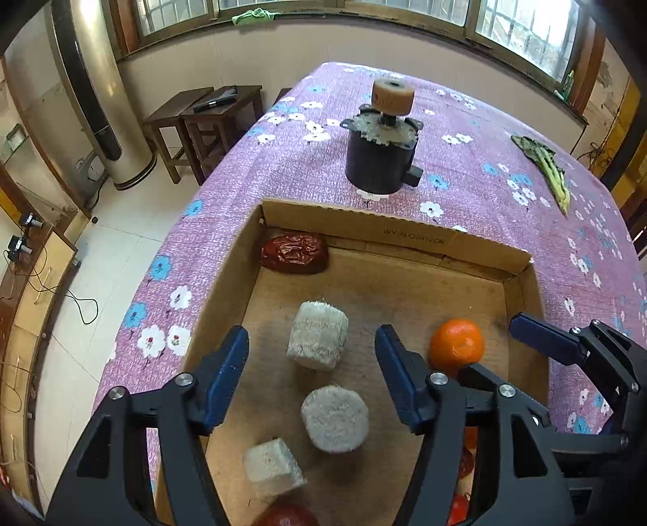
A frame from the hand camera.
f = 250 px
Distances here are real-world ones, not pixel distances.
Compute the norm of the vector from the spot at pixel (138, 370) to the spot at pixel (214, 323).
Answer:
The distance is about 71 mm.
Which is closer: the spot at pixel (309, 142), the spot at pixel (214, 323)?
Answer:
The spot at pixel (214, 323) is closest.
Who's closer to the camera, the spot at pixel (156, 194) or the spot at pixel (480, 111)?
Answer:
The spot at pixel (480, 111) sits closer.
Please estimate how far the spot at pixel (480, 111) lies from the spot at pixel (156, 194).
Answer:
Approximately 1595 mm.
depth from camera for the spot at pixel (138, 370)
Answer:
About 123 mm from the camera.
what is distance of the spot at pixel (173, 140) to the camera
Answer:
1395 mm.
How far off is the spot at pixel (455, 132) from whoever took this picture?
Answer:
It's roughly 275 mm from the lens.
